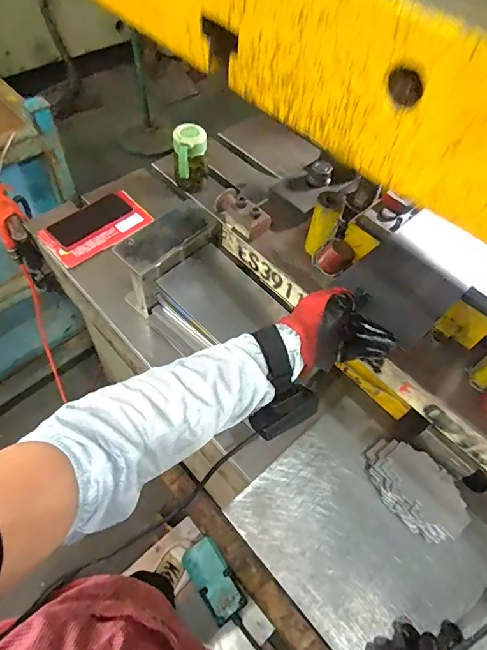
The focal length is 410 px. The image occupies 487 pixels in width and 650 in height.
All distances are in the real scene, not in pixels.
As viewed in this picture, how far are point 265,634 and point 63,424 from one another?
1.188m

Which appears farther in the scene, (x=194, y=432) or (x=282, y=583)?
(x=282, y=583)

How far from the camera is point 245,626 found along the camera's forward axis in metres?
1.170

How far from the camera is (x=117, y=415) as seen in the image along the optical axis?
0.325 metres

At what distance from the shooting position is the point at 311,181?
2.340 feet

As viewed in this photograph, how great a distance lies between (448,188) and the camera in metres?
0.232

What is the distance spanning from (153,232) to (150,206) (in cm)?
29.3

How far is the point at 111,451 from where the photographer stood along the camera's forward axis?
318 mm

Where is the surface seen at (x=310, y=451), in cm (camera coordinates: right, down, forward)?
(9.9, 18.7, 61.0)

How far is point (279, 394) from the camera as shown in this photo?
408mm

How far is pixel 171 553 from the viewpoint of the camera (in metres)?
1.205

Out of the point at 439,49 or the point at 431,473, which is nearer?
the point at 439,49

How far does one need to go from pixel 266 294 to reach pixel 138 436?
42.4 cm

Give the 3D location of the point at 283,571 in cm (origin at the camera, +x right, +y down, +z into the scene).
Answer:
(5.1, 31.2, 52.4)

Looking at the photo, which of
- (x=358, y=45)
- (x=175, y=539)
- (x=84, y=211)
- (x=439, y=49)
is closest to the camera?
(x=439, y=49)

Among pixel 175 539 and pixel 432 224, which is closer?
pixel 432 224

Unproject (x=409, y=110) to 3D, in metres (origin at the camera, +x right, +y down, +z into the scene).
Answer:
(0.090, -0.116, 0.223)

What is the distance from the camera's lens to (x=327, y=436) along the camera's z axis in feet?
2.039

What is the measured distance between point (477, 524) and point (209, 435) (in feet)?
1.426

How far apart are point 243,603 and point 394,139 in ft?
4.221

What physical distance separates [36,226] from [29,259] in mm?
113

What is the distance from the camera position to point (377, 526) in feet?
1.812

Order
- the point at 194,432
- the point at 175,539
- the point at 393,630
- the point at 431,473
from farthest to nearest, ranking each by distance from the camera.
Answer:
the point at 175,539
the point at 431,473
the point at 393,630
the point at 194,432
